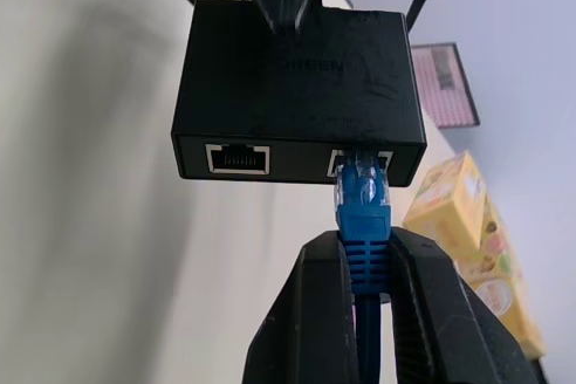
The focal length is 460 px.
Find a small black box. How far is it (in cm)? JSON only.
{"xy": [272, 105], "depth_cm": 11.6}
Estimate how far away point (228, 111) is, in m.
0.114
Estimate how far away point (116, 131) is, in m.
0.223
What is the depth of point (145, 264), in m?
0.206
